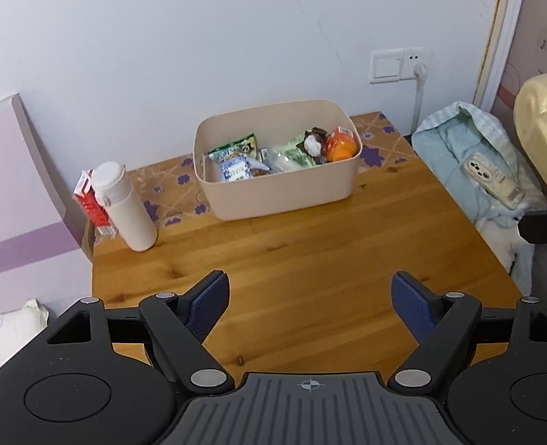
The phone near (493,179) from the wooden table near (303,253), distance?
My estimate is 510 millimetres.
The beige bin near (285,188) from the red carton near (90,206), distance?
My estimate is 373 millimetres.
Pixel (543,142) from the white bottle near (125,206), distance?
My estimate is 800 millimetres.
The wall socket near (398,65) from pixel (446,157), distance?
My estimate is 272 millimetres.
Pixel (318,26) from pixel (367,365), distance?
My estimate is 655 millimetres.
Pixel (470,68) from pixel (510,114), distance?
My estimate is 196 millimetres.
